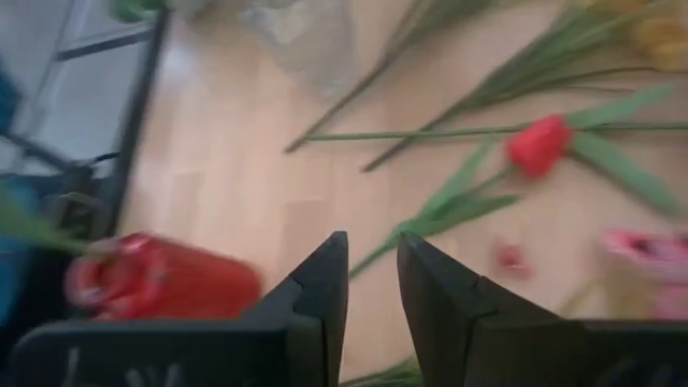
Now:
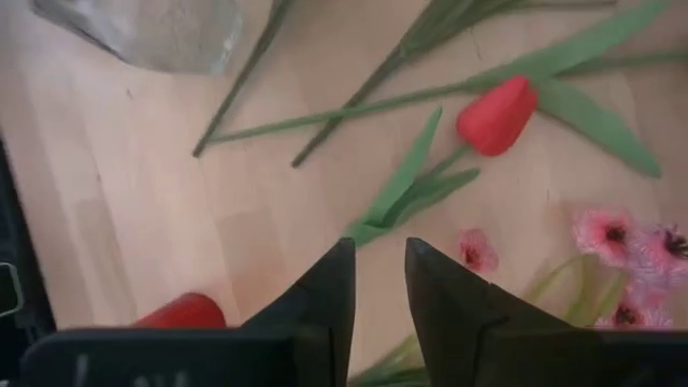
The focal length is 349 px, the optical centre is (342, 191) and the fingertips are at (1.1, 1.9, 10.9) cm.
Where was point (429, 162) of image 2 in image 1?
[475, 180]
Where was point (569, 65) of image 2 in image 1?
[598, 120]
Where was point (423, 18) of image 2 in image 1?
[490, 77]
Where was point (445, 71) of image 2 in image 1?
[499, 119]
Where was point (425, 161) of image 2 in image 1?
[472, 178]
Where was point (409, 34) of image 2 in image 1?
[476, 89]
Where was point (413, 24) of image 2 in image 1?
[481, 80]
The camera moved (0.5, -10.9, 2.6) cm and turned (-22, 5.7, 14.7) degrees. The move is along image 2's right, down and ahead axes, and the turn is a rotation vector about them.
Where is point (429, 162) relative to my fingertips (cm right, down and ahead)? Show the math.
Match in image 1: (475, 180)
Lens distortion: small
Without the rotation = (475, 180) rotated by (22, -5.7, -14.7) degrees = (423, 8)
Shift in y = 8 - 162 = -154 px
Pixels from centre = 8 - 191 = -183 px
Depth = (focal length * move down - pixels from centre * move ahead) / shift = (349 * (-10.9) - (-183) * 2.6) / (-154) = (-3804.1 - (-475.8)) / (-154) = -3328.3 / (-154) = 21.6 cm
Right of the camera = (x - centre x) * depth / focal length = (429 - 342) * 21.6 / 349 = 5.4 cm
Down from the camera = (y - centre y) * depth / focal length = (162 - 191) * 21.6 / 349 = -1.8 cm
Offset = (right, down, depth) - fingertips = (5.4, -1.8, 21.6) - (1.1, 1.9, 10.9) = (4.3, -3.7, 10.7) cm
Would the fingertips close on that exact spot? no
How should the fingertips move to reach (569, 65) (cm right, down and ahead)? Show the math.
Match in image 1: (598, 120)
Lens distortion: small
Without the rotation = (598, 120) rotated by (22, -5.7, -14.7) degrees = (547, -100)
Shift in y = -100 - 65 = -165 px
Pixels from centre = -100 - 191 = -291 px
Depth = (focal length * move down - pixels from centre * move ahead) / shift = (349 * (-10.9) - (-291) * 2.6) / (-165) = (-3804.1 - (-756.6)) / (-165) = -3047.5 / (-165) = 18.5 cm
Right of the camera ~ 12.2 cm
Down from the camera ~ -6.8 cm
Offset = (right, down, depth) - fingertips = (12.2, -6.8, 18.5) - (1.1, 1.9, 10.9) = (11.1, -8.7, 7.6) cm
Would the fingertips close on that exact spot? no
